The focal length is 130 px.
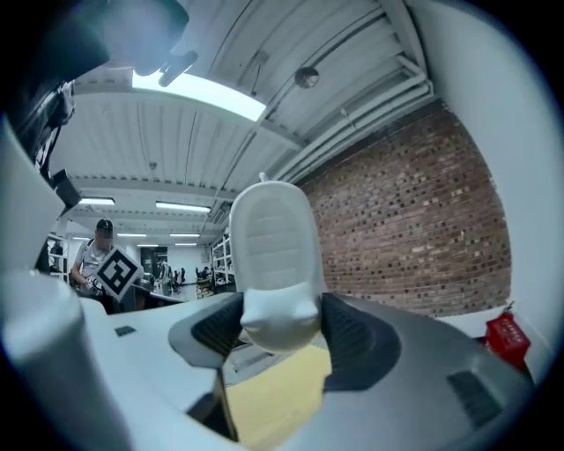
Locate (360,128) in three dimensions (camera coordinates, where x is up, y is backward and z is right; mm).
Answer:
(1131, -1173, 881)

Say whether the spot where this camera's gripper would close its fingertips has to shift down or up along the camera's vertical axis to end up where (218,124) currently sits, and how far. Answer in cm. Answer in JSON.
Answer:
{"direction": "up", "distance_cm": 132.1}

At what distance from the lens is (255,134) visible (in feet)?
5.148

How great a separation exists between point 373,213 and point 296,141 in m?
1.366

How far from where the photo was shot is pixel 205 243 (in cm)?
506.9

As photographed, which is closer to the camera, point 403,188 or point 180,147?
point 403,188

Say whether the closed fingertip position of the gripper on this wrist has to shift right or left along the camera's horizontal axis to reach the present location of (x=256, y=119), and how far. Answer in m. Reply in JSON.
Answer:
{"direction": "left", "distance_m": 0.251}

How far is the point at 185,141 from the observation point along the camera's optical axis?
4.522ft

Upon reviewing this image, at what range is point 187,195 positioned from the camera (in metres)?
2.286

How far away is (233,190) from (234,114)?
1957 mm

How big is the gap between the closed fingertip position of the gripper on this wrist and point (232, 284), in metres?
1.809

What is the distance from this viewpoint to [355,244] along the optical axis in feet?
4.798

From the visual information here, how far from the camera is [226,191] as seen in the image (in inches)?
109.01

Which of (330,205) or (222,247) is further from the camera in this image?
(222,247)

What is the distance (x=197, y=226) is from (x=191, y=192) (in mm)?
2201

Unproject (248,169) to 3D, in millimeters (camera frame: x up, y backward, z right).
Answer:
(1071, -2290, -651)

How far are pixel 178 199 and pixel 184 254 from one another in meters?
2.994

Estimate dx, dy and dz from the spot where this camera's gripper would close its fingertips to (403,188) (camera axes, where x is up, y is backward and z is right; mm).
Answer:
(449, -952, 1234)

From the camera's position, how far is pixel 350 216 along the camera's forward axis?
152.9cm

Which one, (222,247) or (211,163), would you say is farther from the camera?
(222,247)

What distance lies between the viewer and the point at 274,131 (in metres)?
1.408

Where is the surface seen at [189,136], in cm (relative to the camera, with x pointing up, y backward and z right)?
(120.1, -133.8, -123.6)

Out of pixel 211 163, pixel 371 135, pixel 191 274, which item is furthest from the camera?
pixel 191 274

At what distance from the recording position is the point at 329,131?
1.273 m

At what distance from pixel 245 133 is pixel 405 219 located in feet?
7.055

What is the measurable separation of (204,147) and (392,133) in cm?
244.2

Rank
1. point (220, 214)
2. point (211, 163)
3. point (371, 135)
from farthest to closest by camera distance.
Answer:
point (220, 214) → point (211, 163) → point (371, 135)
